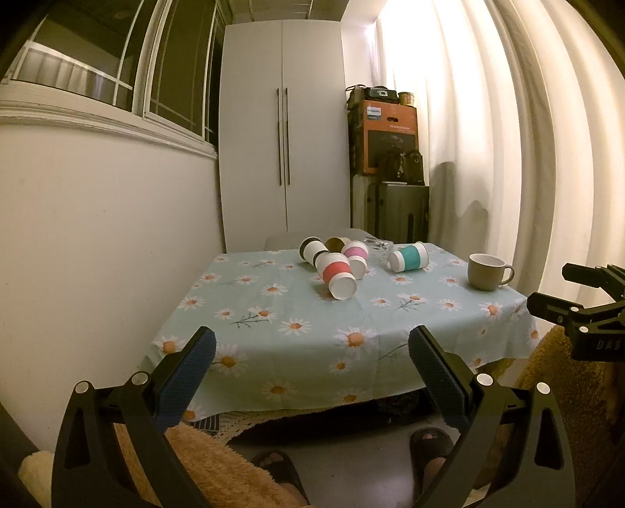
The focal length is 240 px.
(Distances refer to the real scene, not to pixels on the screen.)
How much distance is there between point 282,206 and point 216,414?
1.59 metres

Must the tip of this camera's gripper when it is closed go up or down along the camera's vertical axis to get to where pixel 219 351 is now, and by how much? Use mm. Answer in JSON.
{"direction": "down", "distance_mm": 105}

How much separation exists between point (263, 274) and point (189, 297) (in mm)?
203

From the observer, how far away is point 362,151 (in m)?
1.50

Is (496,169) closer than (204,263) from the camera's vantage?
Yes

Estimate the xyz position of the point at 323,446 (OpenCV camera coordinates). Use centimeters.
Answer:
(2.5, 49.6, 51.0)

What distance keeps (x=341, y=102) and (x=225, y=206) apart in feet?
4.01

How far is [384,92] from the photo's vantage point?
132.5 centimetres

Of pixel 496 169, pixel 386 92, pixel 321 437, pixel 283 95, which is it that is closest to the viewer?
pixel 321 437

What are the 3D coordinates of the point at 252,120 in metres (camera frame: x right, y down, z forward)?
(-0.463, -1.062, 1.561)

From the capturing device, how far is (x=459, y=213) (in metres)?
1.12

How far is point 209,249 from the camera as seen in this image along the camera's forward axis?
5.073ft

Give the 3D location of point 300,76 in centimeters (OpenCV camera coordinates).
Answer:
(-11.0, -144.6, 147.2)

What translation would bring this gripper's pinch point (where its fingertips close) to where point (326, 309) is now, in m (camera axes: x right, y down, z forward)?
(0.023, 0.054, 0.312)

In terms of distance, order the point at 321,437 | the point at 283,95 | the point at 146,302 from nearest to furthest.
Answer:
the point at 321,437
the point at 146,302
the point at 283,95

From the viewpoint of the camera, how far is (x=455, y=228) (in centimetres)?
115.6

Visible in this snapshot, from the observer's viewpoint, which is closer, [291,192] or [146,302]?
[146,302]

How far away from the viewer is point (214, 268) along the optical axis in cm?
66.1

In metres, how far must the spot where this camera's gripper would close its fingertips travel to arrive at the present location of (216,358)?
0.28

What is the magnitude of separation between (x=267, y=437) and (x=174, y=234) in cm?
94.7

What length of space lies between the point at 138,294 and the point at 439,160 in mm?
1623

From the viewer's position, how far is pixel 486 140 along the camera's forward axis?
2.794 feet

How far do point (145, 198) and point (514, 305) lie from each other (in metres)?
1.19

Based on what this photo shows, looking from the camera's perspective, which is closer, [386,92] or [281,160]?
[386,92]

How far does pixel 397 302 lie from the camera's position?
1.494 ft

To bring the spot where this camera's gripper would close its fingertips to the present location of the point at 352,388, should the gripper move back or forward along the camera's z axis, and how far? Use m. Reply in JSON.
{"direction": "forward", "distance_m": 0.246}

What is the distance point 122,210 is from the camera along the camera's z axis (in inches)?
23.41
